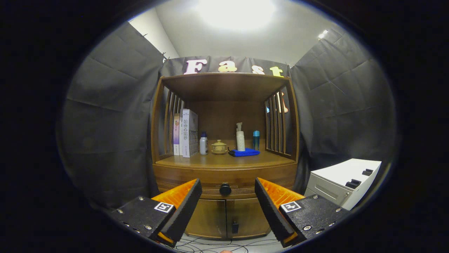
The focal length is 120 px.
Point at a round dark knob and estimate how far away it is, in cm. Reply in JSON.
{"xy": [225, 189], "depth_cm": 30.9}
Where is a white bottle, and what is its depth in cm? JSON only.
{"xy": [240, 137], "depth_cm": 64.1}
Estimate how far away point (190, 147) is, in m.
0.525
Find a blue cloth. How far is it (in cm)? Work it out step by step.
Pixel: (250, 152)
Opposite edges: (229, 153), (259, 151)
Apparent size = √((259 - 229)² + (153 - 151)²) = 30 px
True size ≈ 15.3 cm
Distance from the camera = focal length · true size / apparent size = 120 · 15.3 / 30 = 61.2 cm
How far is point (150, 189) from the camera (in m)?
0.773
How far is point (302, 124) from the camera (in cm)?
107.4
